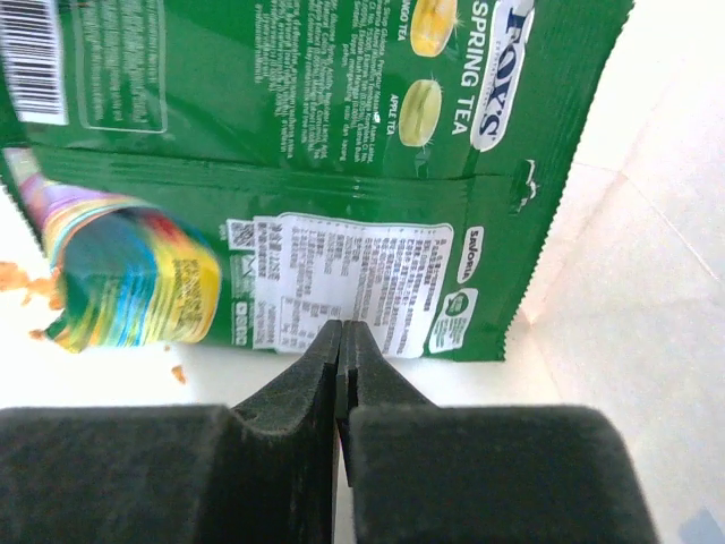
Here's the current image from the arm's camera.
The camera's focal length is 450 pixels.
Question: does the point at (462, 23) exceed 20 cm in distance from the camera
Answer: no

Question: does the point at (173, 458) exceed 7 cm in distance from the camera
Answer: no

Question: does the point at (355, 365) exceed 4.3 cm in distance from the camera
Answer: yes

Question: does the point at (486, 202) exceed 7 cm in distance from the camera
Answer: yes

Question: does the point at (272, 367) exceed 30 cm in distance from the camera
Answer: no

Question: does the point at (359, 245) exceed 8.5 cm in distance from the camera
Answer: yes

